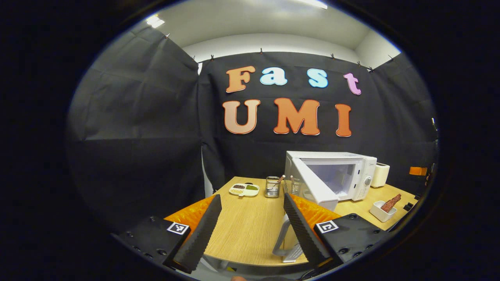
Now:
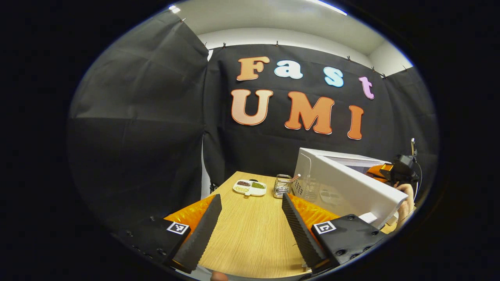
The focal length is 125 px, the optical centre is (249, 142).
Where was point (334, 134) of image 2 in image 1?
[323, 134]
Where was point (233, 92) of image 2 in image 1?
[224, 104]
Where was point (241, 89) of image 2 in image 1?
[231, 101]
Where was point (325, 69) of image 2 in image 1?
[309, 71]
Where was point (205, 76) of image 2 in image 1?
[197, 90]
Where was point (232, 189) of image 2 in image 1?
[228, 191]
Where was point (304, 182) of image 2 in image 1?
[289, 182]
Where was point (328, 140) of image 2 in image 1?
[316, 140]
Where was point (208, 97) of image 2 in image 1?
[202, 110]
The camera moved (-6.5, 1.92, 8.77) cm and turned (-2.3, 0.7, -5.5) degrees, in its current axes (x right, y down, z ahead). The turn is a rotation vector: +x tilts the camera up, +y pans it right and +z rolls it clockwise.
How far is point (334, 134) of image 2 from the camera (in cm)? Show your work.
Match in image 1: (323, 134)
Lens distortion: too large to triangulate
Estimated depth ~ 79.3 cm
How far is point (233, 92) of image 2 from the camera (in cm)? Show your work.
Match in image 1: (224, 104)
Lens distortion: too large to triangulate
Estimated depth ~ 95.9 cm
